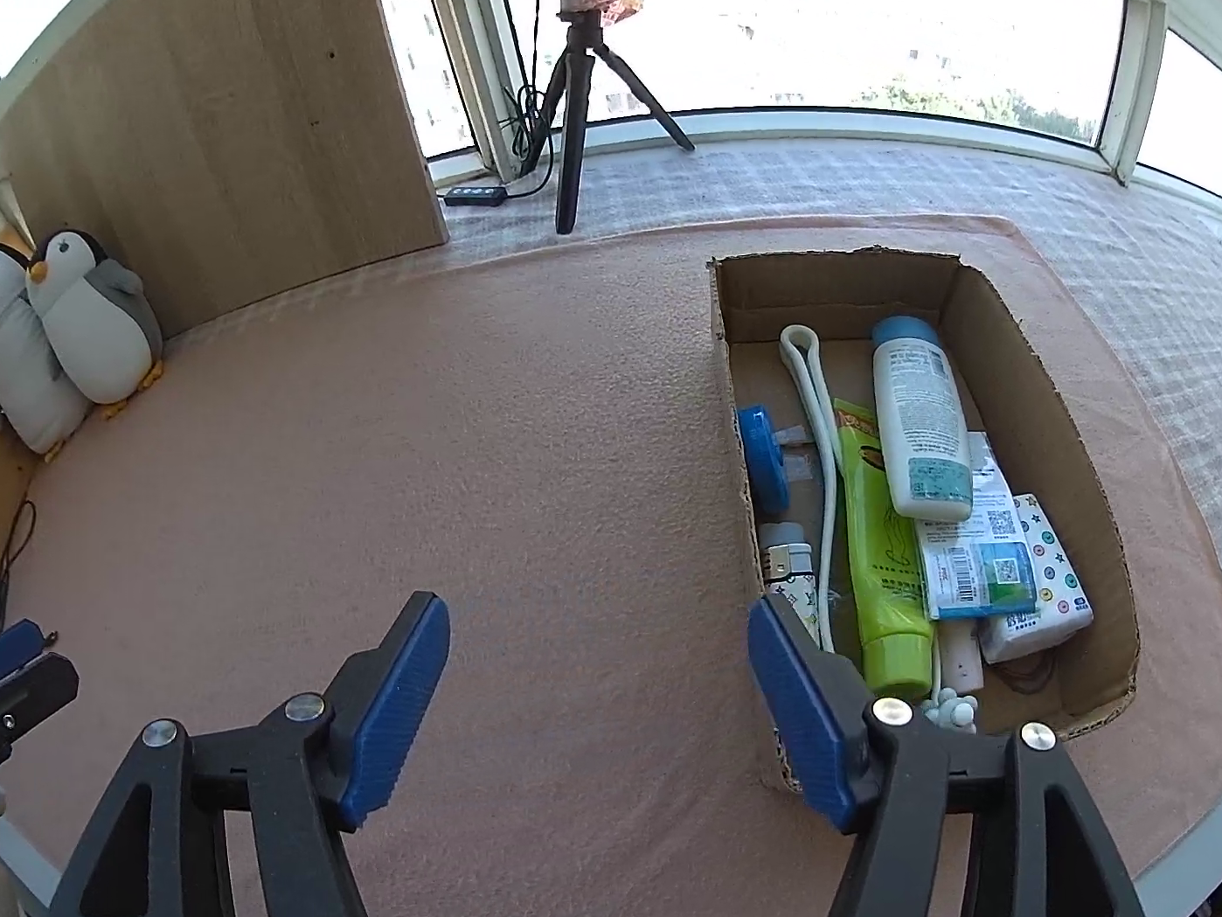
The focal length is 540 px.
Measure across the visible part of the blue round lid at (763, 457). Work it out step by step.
Real size ≈ 5.1 cm
Edges: (754, 406), (775, 517)
Apparent size = √((775 − 754)² + (517 − 406)²) = 113 px
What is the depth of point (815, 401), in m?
0.27
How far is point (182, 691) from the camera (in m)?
0.24
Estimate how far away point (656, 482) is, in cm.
28.2
